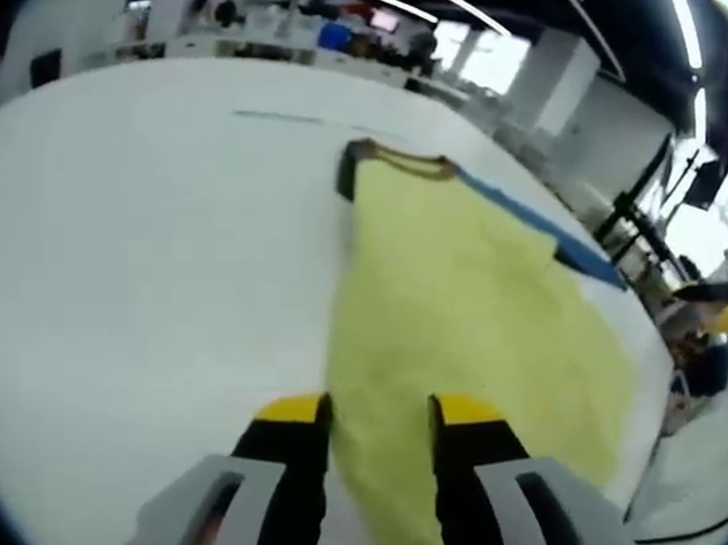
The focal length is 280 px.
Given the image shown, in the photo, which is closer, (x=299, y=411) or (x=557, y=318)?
(x=299, y=411)

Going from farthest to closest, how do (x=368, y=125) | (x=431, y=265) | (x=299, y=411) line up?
(x=368, y=125) > (x=431, y=265) > (x=299, y=411)

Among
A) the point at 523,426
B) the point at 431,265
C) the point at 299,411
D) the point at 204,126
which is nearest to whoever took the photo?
the point at 299,411

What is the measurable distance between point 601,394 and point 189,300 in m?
0.32

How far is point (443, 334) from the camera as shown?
157mm

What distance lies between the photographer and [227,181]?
0.682 feet

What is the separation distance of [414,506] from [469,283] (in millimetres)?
159

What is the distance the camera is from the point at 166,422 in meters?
0.09

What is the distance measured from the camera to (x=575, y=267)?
1.079 ft

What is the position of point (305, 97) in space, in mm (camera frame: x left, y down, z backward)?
(111, -321, -445)

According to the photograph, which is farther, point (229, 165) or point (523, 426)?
point (229, 165)

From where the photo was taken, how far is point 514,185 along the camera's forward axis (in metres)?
0.48

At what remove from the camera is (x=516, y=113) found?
3258 mm

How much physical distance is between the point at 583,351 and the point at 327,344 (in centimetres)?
23.9

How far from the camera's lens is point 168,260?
140mm

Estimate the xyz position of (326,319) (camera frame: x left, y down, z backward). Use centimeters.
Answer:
(2.0, 2.5, -15.3)

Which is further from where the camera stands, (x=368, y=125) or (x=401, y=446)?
(x=368, y=125)

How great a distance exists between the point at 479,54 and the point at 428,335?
632.4 centimetres

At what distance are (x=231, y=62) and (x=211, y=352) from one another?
2.735 ft

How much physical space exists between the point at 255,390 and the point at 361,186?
18.4 cm

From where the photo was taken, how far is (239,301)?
5.56 inches

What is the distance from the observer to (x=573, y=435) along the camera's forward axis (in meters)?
0.13

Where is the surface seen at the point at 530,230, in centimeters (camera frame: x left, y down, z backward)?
(-21.4, -5.4, -32.1)
